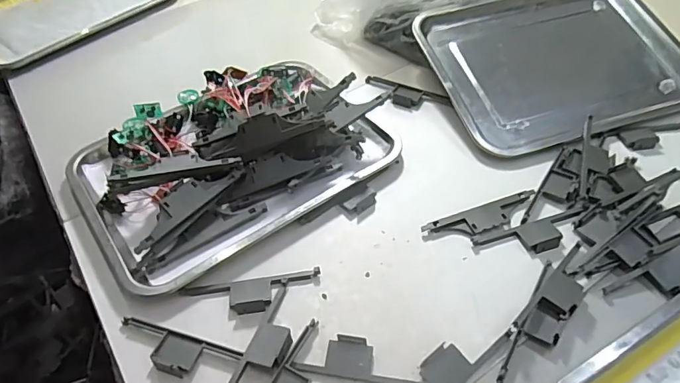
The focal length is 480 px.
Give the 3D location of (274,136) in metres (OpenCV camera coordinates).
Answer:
(-0.074, -0.062, 0.536)

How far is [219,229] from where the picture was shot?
0.52 metres

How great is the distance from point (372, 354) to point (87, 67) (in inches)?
25.37

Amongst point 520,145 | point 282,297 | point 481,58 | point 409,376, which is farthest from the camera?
point 481,58

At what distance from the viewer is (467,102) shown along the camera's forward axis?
63.6 centimetres

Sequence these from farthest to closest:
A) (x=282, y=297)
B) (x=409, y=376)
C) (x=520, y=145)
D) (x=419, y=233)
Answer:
(x=520, y=145)
(x=419, y=233)
(x=282, y=297)
(x=409, y=376)

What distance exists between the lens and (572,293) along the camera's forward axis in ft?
1.47

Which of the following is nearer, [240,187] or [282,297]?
[282,297]

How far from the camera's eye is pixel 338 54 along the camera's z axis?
760mm

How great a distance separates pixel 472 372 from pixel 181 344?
25.9 centimetres

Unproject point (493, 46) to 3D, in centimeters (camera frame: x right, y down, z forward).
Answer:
(22.6, -21.3, 70.5)

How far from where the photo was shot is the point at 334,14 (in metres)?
0.80

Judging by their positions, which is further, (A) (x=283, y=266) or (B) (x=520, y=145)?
(B) (x=520, y=145)

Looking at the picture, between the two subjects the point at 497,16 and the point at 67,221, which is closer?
the point at 67,221

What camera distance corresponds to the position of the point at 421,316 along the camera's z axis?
45.4cm

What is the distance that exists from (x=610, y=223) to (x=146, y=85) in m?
0.66

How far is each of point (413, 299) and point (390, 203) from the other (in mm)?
124

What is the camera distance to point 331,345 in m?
0.43

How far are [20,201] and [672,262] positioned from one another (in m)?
0.99

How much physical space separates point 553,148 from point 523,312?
23.5 centimetres

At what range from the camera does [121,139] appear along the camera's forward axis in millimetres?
566

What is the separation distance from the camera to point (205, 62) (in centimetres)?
77.4

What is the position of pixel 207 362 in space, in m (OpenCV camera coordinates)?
(-0.119, 0.154, 0.431)
